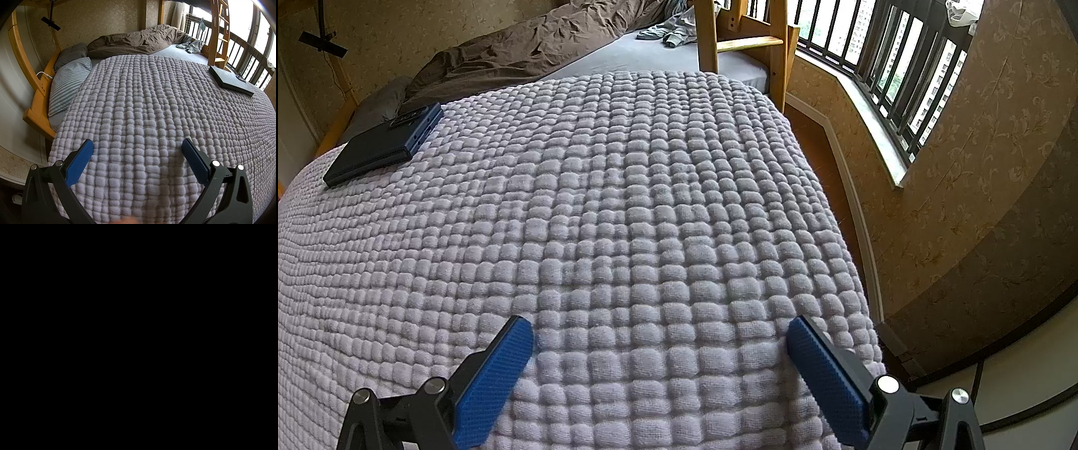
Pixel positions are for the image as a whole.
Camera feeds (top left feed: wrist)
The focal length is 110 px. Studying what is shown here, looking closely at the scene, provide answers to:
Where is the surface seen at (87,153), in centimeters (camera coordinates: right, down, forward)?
(-5.1, 4.3, 9.6)

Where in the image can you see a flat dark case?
[231,81]

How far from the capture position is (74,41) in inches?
51.76

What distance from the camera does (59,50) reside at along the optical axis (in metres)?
1.186

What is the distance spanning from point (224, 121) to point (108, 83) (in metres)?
0.204

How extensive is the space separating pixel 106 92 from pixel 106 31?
6.649 feet

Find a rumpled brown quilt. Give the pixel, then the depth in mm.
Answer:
[134,41], 1195 mm

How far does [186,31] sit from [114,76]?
8.768 ft

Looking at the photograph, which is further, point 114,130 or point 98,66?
point 98,66

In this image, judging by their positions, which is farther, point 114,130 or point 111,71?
point 111,71

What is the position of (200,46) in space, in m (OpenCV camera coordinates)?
(0.920, -0.976, 1.137)

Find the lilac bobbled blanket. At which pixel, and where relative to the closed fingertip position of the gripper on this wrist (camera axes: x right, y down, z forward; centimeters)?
(154, 107), offset (2.4, -4.2, 1.4)

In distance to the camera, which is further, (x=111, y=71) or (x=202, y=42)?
(x=202, y=42)

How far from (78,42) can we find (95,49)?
0.675m

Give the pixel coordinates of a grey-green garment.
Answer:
(191,45)

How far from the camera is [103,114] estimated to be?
0.460 feet

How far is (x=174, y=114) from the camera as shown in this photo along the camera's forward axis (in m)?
0.135

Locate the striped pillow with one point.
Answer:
(69, 82)

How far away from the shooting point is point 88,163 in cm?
10.3

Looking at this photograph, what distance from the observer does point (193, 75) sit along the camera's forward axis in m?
0.188

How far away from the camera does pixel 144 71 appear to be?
0.636ft

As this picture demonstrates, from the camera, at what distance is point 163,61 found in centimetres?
21.5
